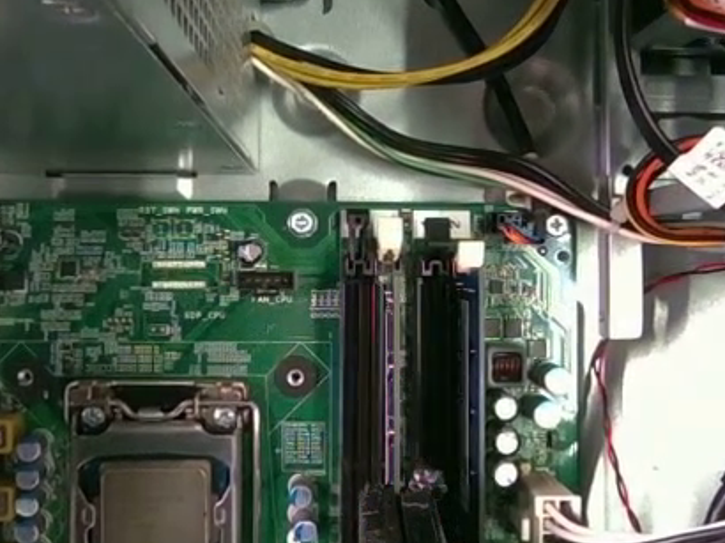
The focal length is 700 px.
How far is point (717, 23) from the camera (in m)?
0.15
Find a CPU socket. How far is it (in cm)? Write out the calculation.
Pixel: (163, 490)
Endpoints: (71, 501), (259, 498)
Apparent size = √((259 - 71)² + (501 - 498)²) = 188 px
True size ≈ 5.0 cm
Depth = focal length × true size / apparent size = 700 × 5.0 / 188 = 18.6 cm
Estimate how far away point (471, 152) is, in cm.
20.1
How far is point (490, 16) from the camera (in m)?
0.21
